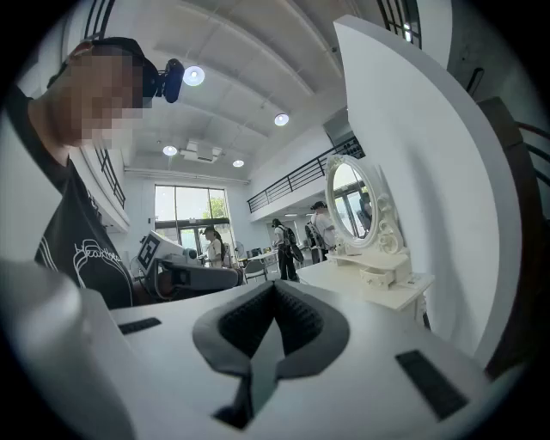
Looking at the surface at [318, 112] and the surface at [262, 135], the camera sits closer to the surface at [318, 112].
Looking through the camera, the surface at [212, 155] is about 4.78 metres away.
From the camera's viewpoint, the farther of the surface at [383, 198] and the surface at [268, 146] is the surface at [268, 146].
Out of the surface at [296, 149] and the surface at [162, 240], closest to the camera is the surface at [162, 240].
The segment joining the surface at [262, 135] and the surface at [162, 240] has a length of 6.07 metres.
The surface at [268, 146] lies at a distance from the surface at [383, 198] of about 6.14 metres.
